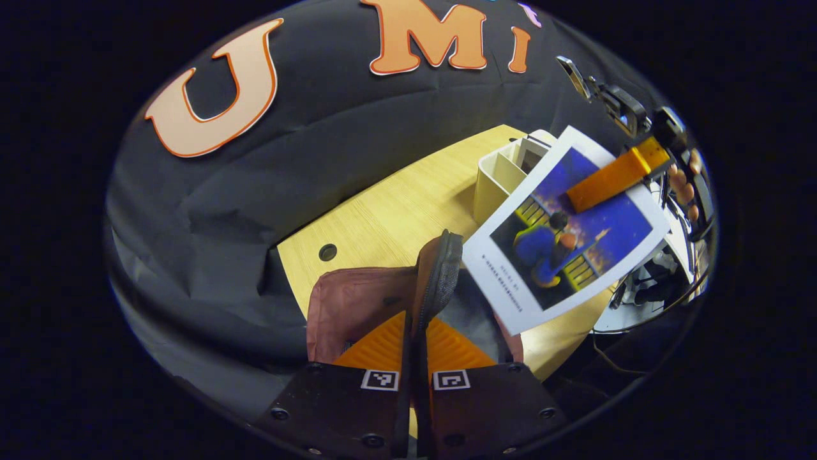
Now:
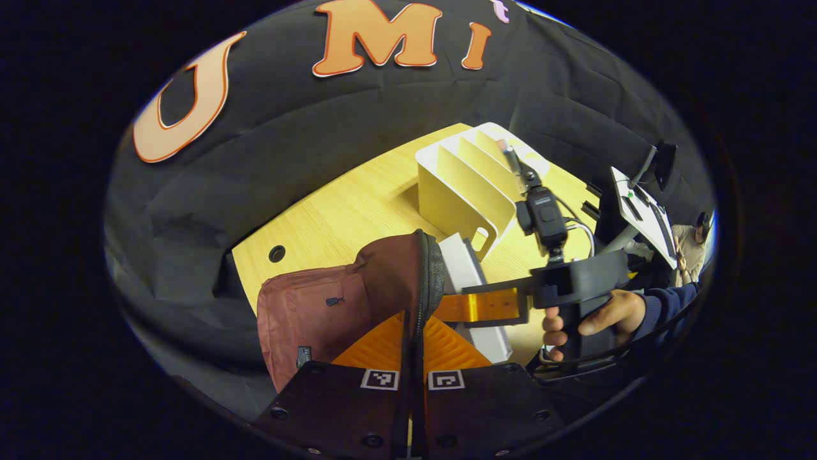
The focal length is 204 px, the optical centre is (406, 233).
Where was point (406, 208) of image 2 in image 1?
[459, 212]
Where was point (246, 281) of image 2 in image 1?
[293, 279]
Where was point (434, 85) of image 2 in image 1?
[484, 88]
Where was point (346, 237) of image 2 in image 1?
[400, 237]
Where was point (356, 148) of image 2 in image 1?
[409, 148]
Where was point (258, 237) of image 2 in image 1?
[306, 235]
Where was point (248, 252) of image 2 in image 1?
[296, 249]
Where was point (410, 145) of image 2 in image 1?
[459, 146]
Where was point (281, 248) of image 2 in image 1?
[331, 246]
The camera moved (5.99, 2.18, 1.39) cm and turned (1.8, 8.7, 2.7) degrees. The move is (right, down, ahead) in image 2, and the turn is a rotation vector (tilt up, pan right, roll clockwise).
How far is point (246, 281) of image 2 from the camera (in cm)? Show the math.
Same point in image 1: (293, 279)
Lens distortion: too large to triangulate
Depth ≈ 41.1 cm
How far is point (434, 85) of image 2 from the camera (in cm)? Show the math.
Same point in image 1: (484, 88)
Lens distortion: too large to triangulate
Depth ≈ 49.1 cm
